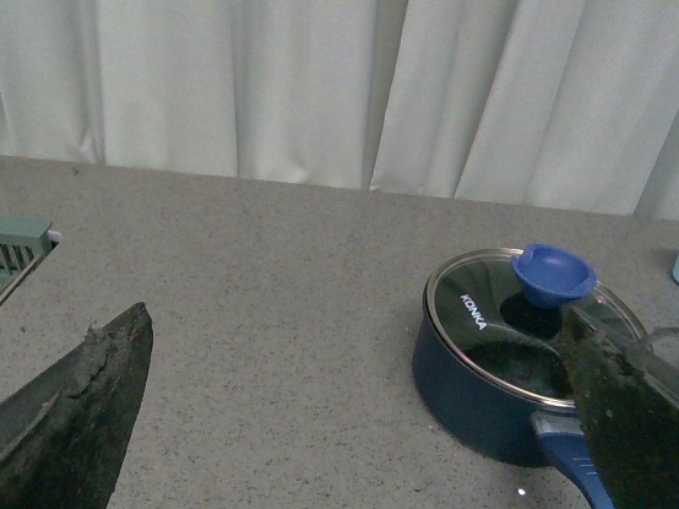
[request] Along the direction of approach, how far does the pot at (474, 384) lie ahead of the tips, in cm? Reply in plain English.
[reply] The fingertips would draw level with the pot at (474, 384) after a forward move of 16.4 cm.
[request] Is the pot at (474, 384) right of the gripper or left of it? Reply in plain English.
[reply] Horizontally, the pot at (474, 384) is offset from the gripper to the right.
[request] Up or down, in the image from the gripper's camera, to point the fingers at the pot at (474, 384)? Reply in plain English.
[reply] In the wrist camera frame, the gripper points at the pot at (474, 384) by going down.
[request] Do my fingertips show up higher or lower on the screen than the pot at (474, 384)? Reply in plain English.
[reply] The fingertips are higher in the picture.
